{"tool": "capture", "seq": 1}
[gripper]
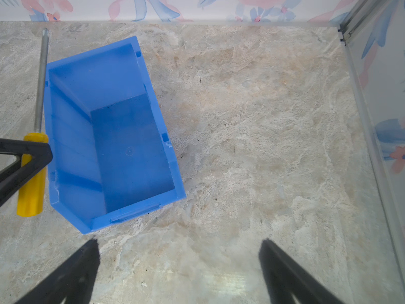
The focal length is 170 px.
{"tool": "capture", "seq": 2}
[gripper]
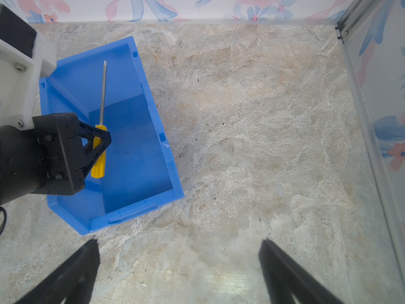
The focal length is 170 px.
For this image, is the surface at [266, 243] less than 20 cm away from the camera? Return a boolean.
True
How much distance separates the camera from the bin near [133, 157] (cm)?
30.7 cm
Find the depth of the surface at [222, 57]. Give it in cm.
39.3 cm
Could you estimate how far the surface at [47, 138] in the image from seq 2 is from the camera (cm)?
12.6 cm
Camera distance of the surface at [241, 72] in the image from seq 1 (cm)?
38.5 cm
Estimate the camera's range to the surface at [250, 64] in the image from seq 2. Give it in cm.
39.0 cm
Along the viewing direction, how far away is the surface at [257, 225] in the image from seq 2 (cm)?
29.1 cm
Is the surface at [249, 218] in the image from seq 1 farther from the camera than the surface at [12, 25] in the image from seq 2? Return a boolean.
True
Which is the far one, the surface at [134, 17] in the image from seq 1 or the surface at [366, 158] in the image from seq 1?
The surface at [134, 17] in the image from seq 1
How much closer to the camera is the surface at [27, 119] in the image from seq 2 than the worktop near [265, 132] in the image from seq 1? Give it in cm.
21.9 cm
